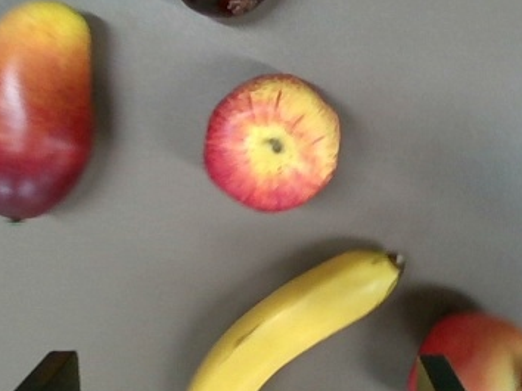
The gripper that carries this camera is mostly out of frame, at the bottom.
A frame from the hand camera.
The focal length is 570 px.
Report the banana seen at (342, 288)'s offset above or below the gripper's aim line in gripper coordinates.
0.020 m down
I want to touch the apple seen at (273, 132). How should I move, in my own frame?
0.005 m right, 0.070 m up, 0.122 m forward
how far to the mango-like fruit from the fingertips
0.195 m
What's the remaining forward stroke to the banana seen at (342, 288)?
0.160 m
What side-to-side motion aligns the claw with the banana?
0.044 m right
